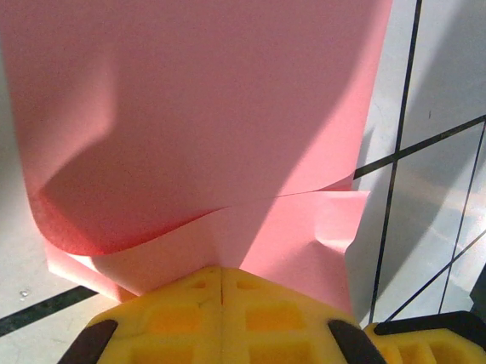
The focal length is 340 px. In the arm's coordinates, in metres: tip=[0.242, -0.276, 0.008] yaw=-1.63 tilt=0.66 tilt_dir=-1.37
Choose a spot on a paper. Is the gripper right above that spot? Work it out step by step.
Paper: at (185, 88)
Going straight down, the gripper lands at: (215, 283)
Gap right in the picture ≈ -0.009 m
Gap up in the picture ≈ 0.055 m
Picture right, in the arm's axes = (cos(yaw), sin(yaw)) = (cos(-1.63), sin(-1.63)) = (-0.059, -0.998)
Picture up, in the arm's axes = (-sin(yaw), cos(yaw)) = (0.998, -0.059)
Move = gap right × picture right + gap up × picture up = -0.009 × (-0.059, -0.998) + 0.055 × (0.998, -0.059) = (0.055, 0.006) m
Goal = tip + move = (0.242, -0.276) + (0.055, 0.006) = (0.297, -0.270) m
Distance to move = √(0.055² + 0.006²) = 0.055 m
Lined up (within 0.02 m)? 0.055 ≥ 0.02, so no
